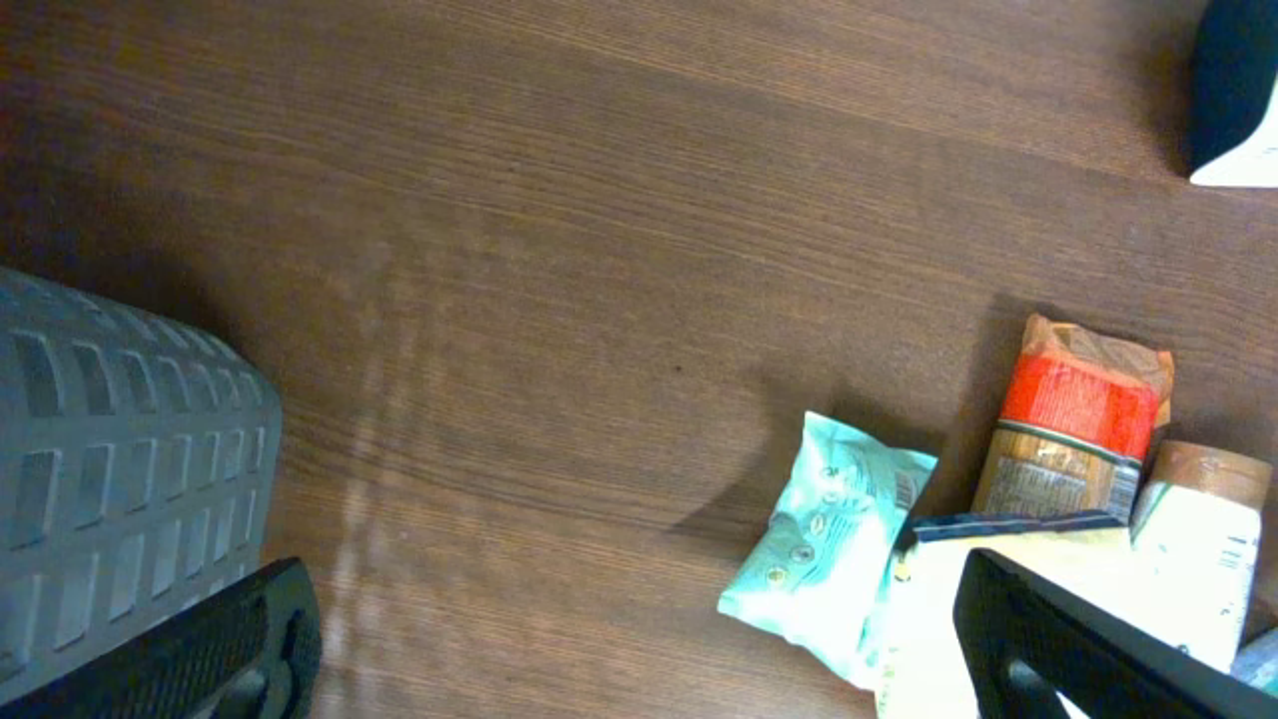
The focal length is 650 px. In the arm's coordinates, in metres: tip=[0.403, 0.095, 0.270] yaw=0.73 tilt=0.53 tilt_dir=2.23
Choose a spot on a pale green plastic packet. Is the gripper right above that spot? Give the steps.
Pale green plastic packet: at (805, 590)
Spot straight below the gripper: (619, 455)
Offset right in the picture ≈ 0.096 m
Offset up in the picture ≈ -0.066 m
Picture right, in the arm's axes = (cos(yaw), sin(yaw)) = (cos(0.73), sin(0.73)) = (0.745, 0.667)
Picture up, in the arm's axes = (-sin(yaw), cos(yaw)) = (-0.667, 0.745)
Move = offset right * picture right + offset up * picture up = 0.096 * (0.745, 0.667) + (-0.066) * (-0.667, 0.745) = (0.116, 0.015) m
New position = tip + move = (0.403, 0.095) + (0.116, 0.015) = (0.519, 0.110) m
Distance to move = sqrt(0.116^2 + 0.015^2) = 0.117 m
Lined up (within 0.02 m)? 0.117 >= 0.02, so no
